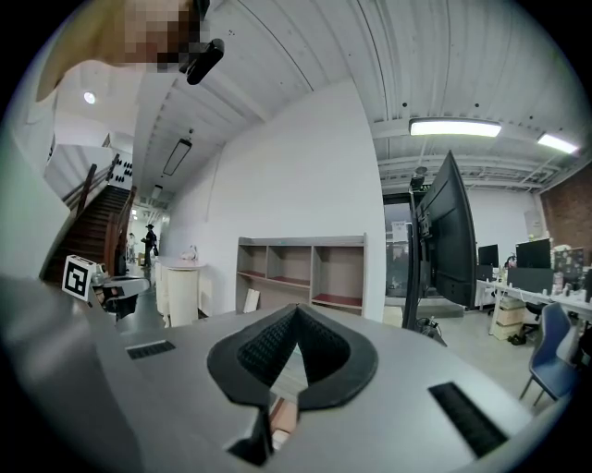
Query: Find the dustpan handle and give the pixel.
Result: not in this picture
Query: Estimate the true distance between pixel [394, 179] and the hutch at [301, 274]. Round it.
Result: 311 centimeters
